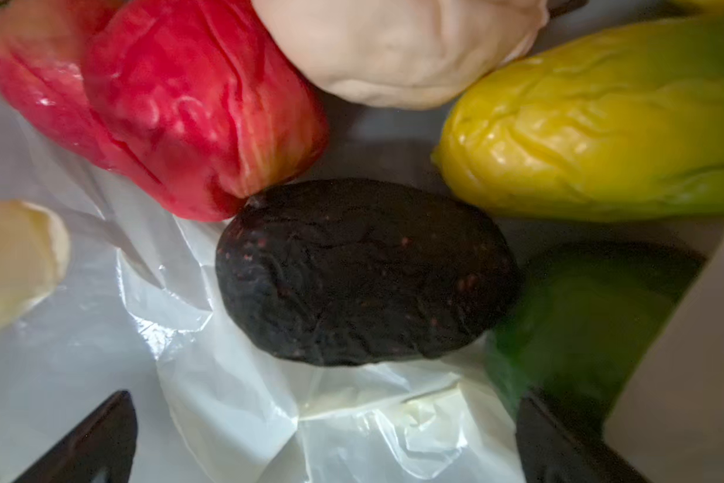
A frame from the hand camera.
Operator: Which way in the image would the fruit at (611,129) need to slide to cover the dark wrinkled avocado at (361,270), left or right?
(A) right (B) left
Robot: B
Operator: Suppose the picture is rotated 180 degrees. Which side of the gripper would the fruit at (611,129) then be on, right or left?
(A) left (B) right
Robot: A
